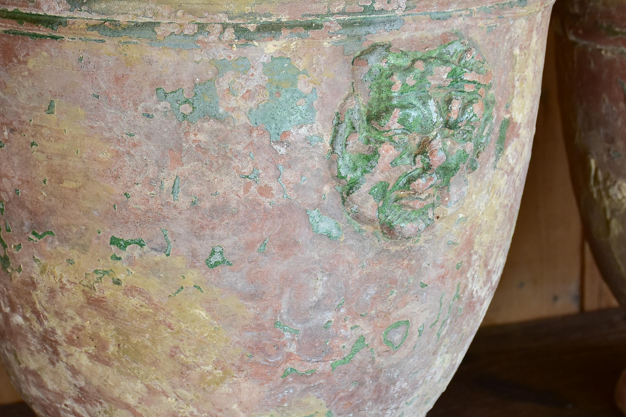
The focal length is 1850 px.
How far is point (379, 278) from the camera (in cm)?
133.7
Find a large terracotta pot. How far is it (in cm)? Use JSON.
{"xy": [237, 190], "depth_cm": 128.2}
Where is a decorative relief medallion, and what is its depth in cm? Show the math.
Pixel: (411, 133)
Opposite edges: (370, 228), (458, 36)
Span in pixels = √((458 − 370)² + (228 − 36)²) = 211 px
Actual span ≈ 14.7 cm
Distance from the camera = focal length × actual span ÷ span in pixels = 1850 × 14.7 ÷ 211 = 128.9 cm
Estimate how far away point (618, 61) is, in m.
1.584
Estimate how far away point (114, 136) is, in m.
1.287
